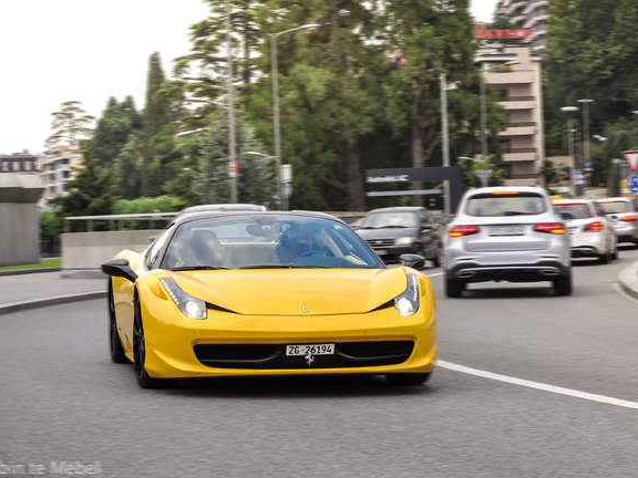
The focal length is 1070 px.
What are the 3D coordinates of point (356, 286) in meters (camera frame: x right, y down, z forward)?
(0.24, 0.31, 6.97)

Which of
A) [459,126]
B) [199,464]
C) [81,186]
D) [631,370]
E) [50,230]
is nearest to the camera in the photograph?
[199,464]

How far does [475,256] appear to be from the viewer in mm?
15267

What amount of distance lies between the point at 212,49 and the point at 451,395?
204 feet

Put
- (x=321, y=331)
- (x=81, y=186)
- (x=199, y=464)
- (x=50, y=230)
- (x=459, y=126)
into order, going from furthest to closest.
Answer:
(x=459, y=126) → (x=81, y=186) → (x=50, y=230) → (x=321, y=331) → (x=199, y=464)

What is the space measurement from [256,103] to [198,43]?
7.97 meters

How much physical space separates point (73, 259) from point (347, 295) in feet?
65.5

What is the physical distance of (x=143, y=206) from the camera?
229 ft

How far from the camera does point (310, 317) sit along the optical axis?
6567mm

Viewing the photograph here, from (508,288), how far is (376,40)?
48.1m

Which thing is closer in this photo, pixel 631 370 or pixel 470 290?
pixel 631 370

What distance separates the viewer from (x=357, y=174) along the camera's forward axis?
220ft

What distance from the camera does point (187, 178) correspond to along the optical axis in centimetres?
6690

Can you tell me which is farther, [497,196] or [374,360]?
[497,196]

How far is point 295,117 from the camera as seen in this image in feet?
199

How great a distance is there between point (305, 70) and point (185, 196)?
1246cm

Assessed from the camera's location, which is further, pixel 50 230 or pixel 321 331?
pixel 50 230

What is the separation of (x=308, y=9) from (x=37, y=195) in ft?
96.8

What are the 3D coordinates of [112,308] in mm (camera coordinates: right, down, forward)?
(-1757, 589, 9115)

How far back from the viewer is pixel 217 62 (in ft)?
221

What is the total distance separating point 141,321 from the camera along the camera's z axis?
713cm

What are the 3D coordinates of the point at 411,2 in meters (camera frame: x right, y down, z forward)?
(5.28, -13.50, 61.11)

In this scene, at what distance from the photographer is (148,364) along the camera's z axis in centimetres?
686
